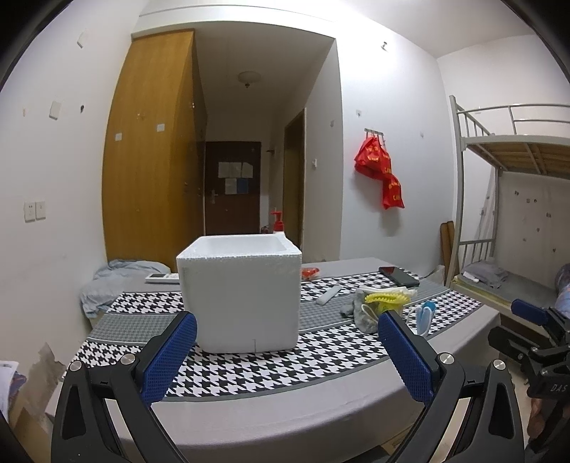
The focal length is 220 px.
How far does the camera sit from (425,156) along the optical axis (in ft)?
5.826

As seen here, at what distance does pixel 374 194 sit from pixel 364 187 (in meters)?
0.117

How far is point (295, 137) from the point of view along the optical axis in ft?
8.854

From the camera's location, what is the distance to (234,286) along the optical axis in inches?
11.44

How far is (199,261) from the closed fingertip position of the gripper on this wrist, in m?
0.185

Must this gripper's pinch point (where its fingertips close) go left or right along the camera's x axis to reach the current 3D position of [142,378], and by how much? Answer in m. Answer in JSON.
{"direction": "left", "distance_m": 0.053}

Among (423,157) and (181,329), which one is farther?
(423,157)

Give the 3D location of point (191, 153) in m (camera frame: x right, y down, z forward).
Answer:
(-1.088, -1.079, 2.180)

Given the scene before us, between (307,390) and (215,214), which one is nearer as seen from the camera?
(307,390)

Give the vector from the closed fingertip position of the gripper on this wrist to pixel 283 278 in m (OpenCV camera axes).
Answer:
(-0.004, 0.007, 0.170)

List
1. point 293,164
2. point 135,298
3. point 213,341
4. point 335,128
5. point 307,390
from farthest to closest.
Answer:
point 293,164 > point 335,128 > point 135,298 > point 213,341 > point 307,390

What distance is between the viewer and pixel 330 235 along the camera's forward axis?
1.857m

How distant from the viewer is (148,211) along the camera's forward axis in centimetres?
133.9

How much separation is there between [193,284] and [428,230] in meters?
2.364

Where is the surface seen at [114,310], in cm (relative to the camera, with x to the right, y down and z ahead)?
(-40.8, 14.9, 38.8)

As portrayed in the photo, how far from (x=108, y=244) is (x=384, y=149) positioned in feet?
7.683

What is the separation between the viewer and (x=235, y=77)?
6.981 ft

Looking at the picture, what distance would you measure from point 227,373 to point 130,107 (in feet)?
6.105

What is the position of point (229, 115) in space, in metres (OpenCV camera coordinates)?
(-1.088, -2.531, 3.547)

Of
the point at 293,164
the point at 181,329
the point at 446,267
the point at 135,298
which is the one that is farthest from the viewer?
the point at 293,164

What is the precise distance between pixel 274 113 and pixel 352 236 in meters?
3.092

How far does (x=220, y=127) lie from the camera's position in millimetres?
3571

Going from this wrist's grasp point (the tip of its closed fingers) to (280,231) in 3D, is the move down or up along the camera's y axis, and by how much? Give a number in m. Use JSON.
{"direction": "up", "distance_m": 0.080}

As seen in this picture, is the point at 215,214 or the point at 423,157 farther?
the point at 215,214

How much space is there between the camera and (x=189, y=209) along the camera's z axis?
7.476 feet

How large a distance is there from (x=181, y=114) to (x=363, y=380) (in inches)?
79.89

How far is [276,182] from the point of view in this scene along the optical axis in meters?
3.432
